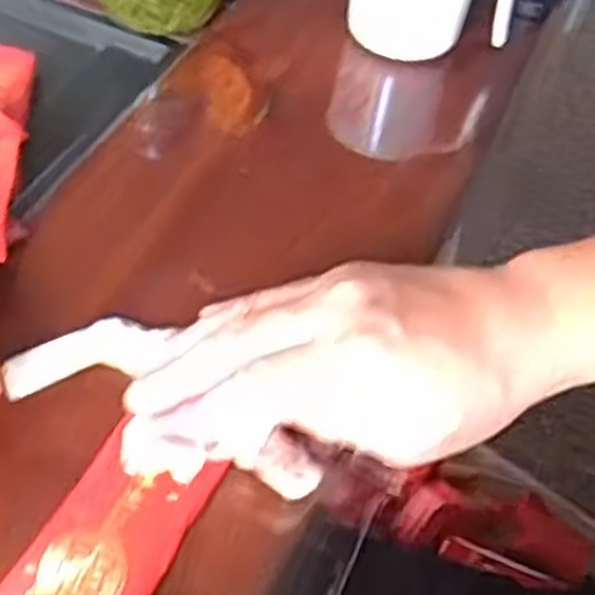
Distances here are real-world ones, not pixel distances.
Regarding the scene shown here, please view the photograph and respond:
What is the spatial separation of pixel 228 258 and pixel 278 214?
0.04 metres

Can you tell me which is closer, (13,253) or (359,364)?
(359,364)

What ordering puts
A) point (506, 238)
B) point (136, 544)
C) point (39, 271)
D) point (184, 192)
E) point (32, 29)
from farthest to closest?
point (506, 238)
point (32, 29)
point (184, 192)
point (39, 271)
point (136, 544)

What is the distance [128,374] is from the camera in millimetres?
379

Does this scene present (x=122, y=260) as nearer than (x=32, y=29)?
Yes

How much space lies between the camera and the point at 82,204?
1.488 ft

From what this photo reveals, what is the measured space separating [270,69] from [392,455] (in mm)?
269

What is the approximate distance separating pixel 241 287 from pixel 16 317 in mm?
104

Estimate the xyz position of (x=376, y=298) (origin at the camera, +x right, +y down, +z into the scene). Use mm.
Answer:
(30, 0, 347)

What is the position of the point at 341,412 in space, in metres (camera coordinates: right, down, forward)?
(0.017, 0.043, 0.350)

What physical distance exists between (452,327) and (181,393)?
0.11m

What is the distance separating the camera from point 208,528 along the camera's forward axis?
344mm

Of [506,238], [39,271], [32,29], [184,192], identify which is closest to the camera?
[39,271]

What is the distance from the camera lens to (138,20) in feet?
1.76

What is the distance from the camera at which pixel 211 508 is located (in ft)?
1.15

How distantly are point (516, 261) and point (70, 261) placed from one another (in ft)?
0.68

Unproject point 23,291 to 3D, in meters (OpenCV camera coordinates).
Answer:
(-0.128, -0.003, 0.416)

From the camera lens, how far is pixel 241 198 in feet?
1.53

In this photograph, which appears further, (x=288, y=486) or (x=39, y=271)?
(x=39, y=271)

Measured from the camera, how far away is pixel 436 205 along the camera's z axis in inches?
18.17

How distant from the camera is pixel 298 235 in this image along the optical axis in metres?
0.46

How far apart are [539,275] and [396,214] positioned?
11.6 centimetres

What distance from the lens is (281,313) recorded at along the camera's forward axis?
13.94 inches
